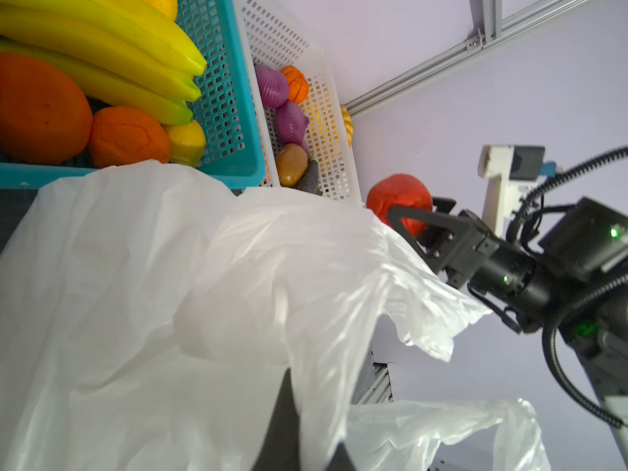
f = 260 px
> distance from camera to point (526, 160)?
25.4 centimetres
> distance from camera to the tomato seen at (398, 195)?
28.3 centimetres
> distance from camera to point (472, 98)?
68.0 centimetres
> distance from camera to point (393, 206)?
27.7 centimetres
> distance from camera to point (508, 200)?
26.1 centimetres
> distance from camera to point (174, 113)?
27.4 centimetres
